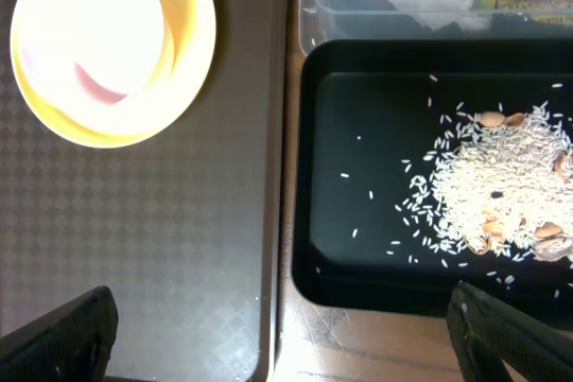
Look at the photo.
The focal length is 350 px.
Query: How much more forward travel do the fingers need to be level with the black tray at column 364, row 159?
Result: approx. 189 mm
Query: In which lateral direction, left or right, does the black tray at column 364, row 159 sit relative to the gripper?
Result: right
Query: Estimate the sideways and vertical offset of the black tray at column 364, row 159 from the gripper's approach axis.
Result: 70 mm to the right and 21 mm down
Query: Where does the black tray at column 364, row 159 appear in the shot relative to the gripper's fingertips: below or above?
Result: above
